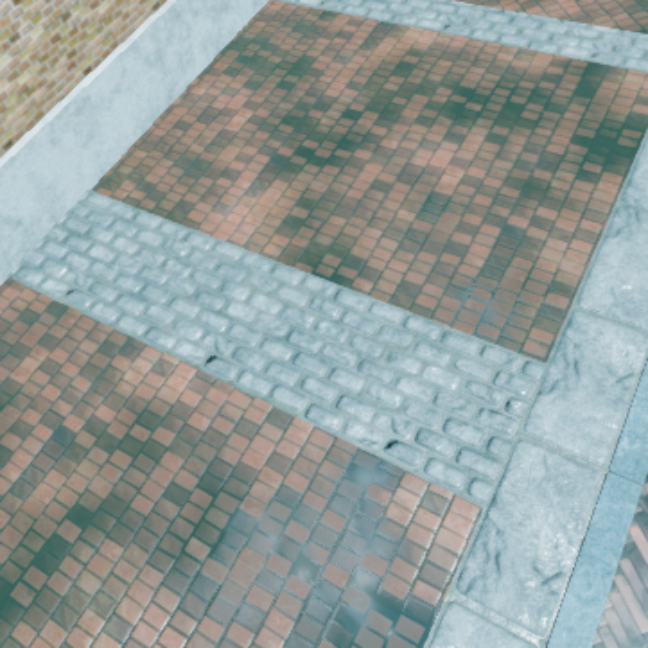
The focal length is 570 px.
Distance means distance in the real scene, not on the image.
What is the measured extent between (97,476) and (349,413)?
2.06m

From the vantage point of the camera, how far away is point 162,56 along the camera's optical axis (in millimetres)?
6606

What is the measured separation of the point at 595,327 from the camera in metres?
4.64

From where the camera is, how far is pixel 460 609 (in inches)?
144

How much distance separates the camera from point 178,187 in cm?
618

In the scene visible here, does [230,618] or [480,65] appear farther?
[480,65]

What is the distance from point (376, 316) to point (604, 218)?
2.28 m

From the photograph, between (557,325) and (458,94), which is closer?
(557,325)

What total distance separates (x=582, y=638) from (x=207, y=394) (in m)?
3.21

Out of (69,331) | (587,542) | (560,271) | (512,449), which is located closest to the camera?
(587,542)

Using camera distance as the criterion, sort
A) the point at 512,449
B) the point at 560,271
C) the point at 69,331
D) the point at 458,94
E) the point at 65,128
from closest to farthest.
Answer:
the point at 512,449
the point at 560,271
the point at 69,331
the point at 65,128
the point at 458,94

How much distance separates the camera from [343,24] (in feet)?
24.2

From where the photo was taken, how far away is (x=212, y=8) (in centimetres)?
703

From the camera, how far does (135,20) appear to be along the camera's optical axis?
625cm

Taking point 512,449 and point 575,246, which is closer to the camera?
point 512,449

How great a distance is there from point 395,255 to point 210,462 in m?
2.46

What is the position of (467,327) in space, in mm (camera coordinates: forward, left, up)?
(4811, -1199, -42)

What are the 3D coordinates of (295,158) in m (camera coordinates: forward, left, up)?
(6.19, 0.31, 1.73)

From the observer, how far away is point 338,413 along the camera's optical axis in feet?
14.8

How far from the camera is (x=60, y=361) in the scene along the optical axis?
5.16m

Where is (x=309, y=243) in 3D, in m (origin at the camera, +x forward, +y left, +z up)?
(5.54, 0.14, 0.76)

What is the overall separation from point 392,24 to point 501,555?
628cm

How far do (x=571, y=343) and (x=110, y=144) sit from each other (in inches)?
202
